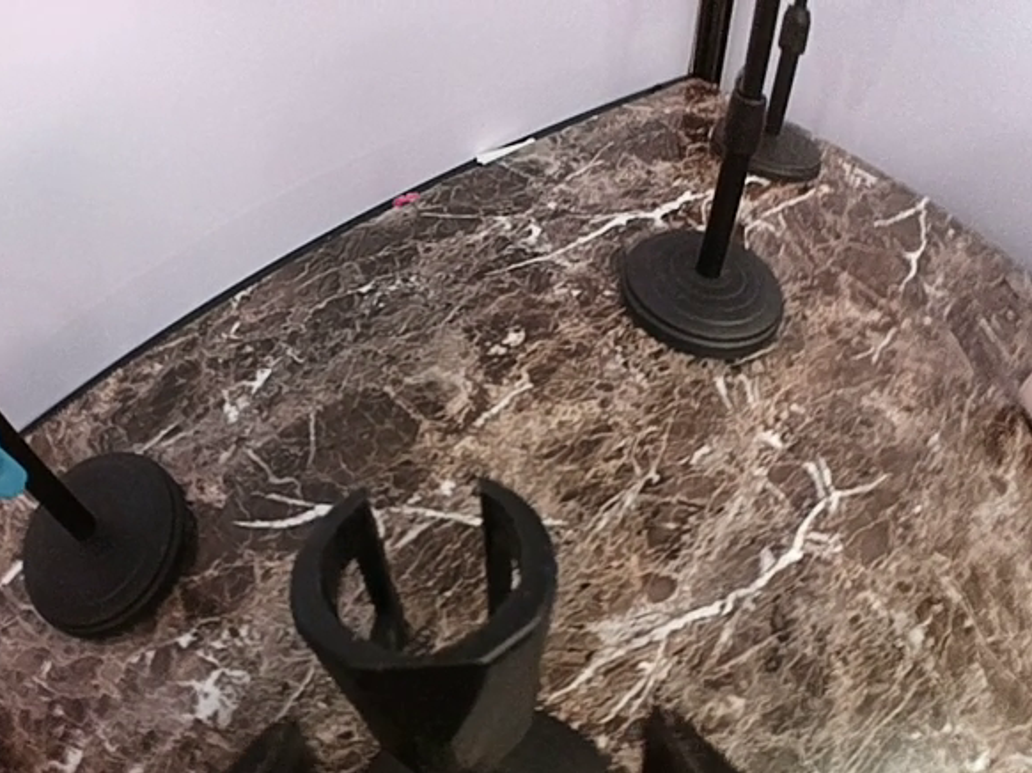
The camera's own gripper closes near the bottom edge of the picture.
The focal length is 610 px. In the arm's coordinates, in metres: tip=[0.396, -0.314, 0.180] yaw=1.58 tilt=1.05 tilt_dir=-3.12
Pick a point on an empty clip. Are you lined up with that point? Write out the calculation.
Empty clip: at (424, 603)
Going straight down, the gripper lands at: (476, 750)
Error right in the picture ~ -0.028 m
Error up in the picture ~ 0.087 m
Picture right, in the arm's axes = (cos(yaw), sin(yaw)) = (cos(1.58), sin(1.58)) = (-0.009, 1.000)
Picture up, in the arm's axes = (-sin(yaw), cos(yaw)) = (-1.000, -0.009)
Move = error right * picture right + error up * picture up = -0.028 * (-0.009, 1.000) + 0.087 * (-1.000, -0.009) = (-0.087, -0.029) m
New position = tip + move = (0.396, -0.314) + (-0.087, -0.029) = (0.309, -0.343) m
Distance to move = sqrt((-0.087)**2 + (-0.029)**2) = 0.092 m
Lined up (within 0.02 m)? 0.092 >= 0.02, so no
